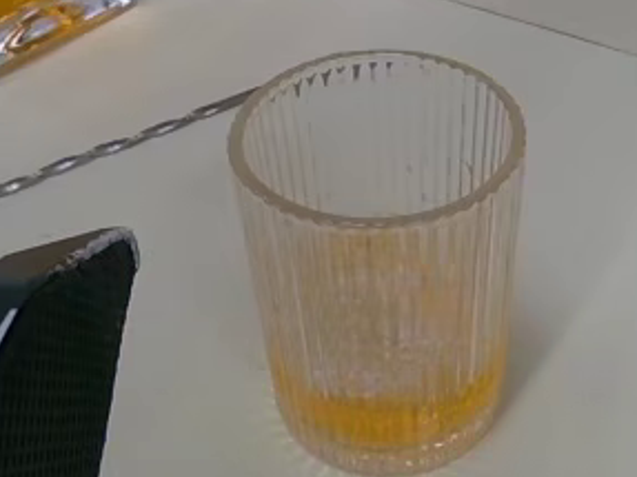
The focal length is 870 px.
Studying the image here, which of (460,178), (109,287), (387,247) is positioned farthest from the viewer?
(460,178)

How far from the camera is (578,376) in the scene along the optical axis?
25.2cm

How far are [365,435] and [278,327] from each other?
37 mm

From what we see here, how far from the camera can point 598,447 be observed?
235 mm

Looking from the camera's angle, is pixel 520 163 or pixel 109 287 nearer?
pixel 109 287

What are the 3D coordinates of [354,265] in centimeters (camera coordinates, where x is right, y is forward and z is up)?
(0.7, 17.4, -0.5)

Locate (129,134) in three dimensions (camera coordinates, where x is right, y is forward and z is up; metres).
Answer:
(-0.076, 0.355, 0.043)

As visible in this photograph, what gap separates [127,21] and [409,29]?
0.140m

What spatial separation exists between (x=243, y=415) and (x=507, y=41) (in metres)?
0.218

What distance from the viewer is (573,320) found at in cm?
26.6

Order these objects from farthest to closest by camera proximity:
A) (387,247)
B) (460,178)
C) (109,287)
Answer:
(460,178)
(387,247)
(109,287)

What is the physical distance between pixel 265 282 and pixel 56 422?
12.2cm

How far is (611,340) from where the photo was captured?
10.19 inches

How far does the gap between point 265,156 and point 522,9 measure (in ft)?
0.783

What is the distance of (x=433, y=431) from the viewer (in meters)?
0.221

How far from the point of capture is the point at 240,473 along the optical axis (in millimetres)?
241

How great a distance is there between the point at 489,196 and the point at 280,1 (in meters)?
0.283

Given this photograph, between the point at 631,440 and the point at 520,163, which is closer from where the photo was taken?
the point at 520,163

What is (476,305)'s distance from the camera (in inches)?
7.66

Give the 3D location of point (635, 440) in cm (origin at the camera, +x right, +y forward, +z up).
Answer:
(8.6, 23.5, -5.5)

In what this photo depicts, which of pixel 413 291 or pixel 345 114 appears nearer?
pixel 413 291

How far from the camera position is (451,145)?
0.213 m

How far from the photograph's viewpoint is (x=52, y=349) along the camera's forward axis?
0.255ft
